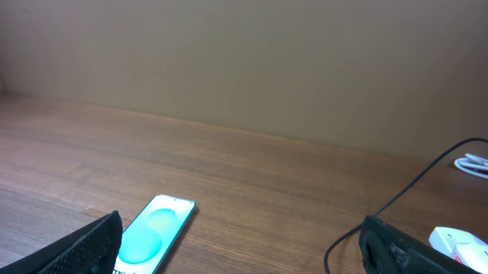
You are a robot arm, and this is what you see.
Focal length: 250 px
Query: Could you tell me how far to the left or right the phone is from the fingers?
Result: 11.6 cm to the left
Query: Along the approach axis only, how far from the fingertips to the phone?
Result: 15.7 cm
